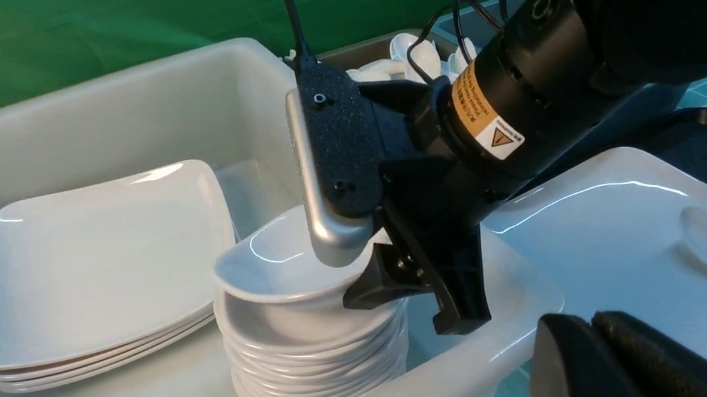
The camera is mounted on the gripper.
Question: Could you estimate how far the spot at column 121, row 365 is from the camera?
Answer: The camera is 47.4 cm from the spot at column 121, row 365.

Question: From where this photo was taken, how far away is the spot at column 195, row 27?
Answer: It's about 68.9 cm away.

Question: How far from the camera would you say the spot at column 100, row 326 is?
Answer: I'd estimate 51.0 cm.

Question: Estimate depth: the spot at column 677, row 227.
Answer: Its depth is about 57.2 cm.

Question: How far does the spot at column 420, row 184 lie from the point of view of this shot?
Answer: I'd estimate 27.4 cm.

Question: Camera distance of the spot at column 94, row 100?
Answer: 63.5 cm, roughly.

